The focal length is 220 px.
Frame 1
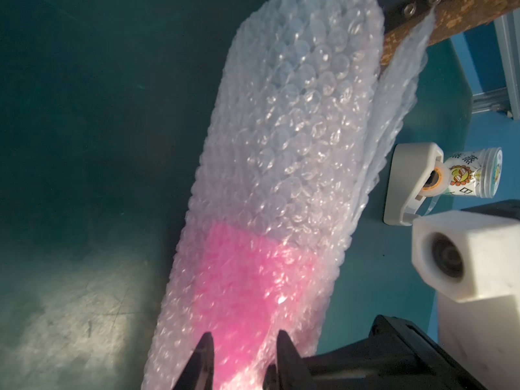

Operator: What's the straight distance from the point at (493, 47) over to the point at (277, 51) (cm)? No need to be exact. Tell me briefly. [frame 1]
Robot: About 59 cm.
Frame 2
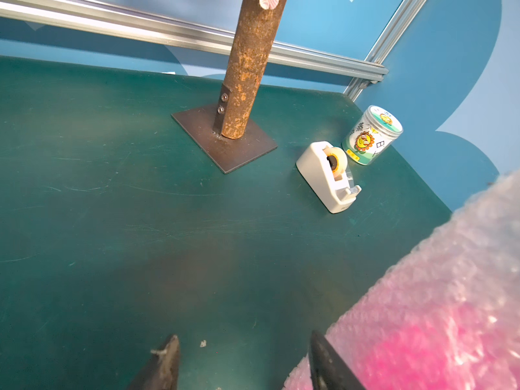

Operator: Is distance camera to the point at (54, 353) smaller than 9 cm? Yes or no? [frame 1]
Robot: no
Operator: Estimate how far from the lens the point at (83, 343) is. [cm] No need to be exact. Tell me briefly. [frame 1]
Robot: Estimated at 13 cm.
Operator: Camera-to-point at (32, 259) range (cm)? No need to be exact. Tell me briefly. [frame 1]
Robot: It's roughly 11 cm from the lens.
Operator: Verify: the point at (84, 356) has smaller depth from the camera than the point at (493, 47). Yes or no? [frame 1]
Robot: yes
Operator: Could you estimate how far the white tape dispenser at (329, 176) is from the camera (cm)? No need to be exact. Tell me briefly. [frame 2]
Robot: Its depth is about 35 cm.
